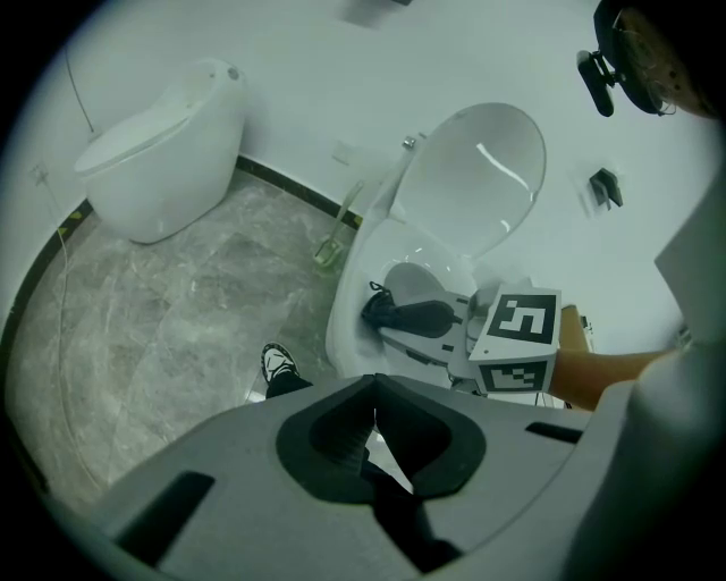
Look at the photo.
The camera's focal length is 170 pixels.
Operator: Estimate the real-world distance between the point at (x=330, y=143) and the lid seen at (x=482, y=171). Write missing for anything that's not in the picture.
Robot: 25.1 inches
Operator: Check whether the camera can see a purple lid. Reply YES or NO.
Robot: NO
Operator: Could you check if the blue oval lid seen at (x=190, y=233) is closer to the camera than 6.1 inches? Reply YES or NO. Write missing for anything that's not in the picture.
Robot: missing
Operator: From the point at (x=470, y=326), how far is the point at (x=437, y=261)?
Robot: 12.6 inches
